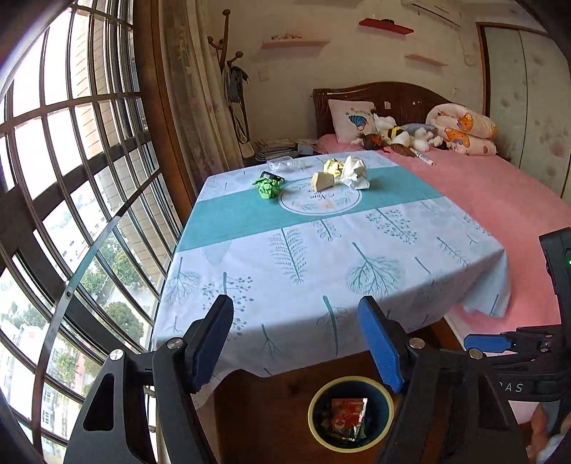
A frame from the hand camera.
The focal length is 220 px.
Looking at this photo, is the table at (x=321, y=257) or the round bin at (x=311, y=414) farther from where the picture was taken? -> The round bin, I'd say.
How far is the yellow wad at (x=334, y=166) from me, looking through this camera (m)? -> Somewhere near 0.57 m.
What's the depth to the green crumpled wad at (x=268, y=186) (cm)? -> 52 cm from the camera.
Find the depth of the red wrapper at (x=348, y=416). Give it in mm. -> 514 mm or so.
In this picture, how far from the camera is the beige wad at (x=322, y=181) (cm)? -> About 53 cm.
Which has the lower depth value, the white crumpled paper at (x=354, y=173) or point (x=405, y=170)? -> The white crumpled paper at (x=354, y=173) is closest.
